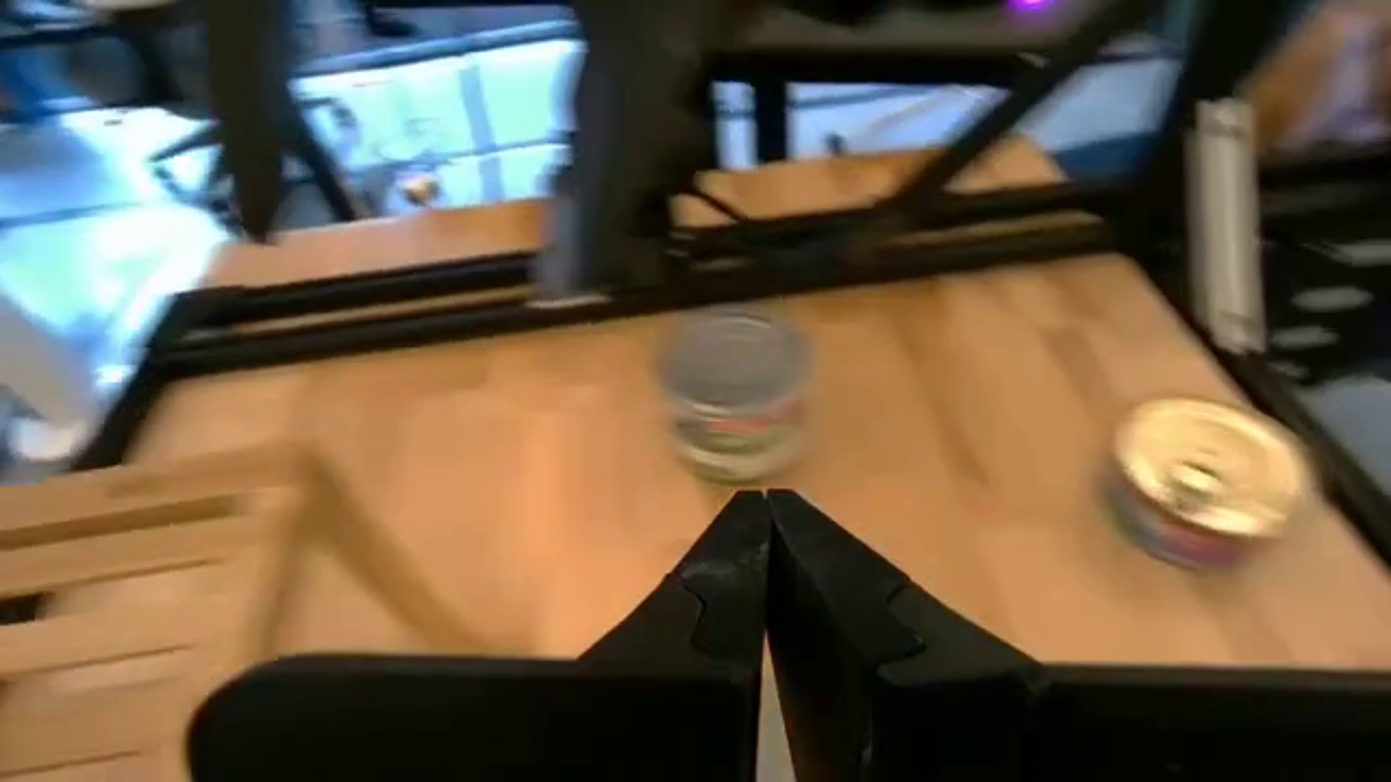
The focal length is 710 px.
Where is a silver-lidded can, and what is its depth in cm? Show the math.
Location: (735, 357)
Edge pixels: (734, 307), (734, 481)
Span in the image = 481 - 307 = 174 px
Real span ≈ 9.9 cm
Depth = focal length × real span / span in the image = 710 × 9.9 / 174 = 40.4 cm
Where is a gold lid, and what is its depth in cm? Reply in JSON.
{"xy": [1209, 457], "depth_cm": 33.7}
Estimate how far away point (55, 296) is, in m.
1.94
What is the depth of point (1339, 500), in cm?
35.8
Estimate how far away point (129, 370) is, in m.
0.49
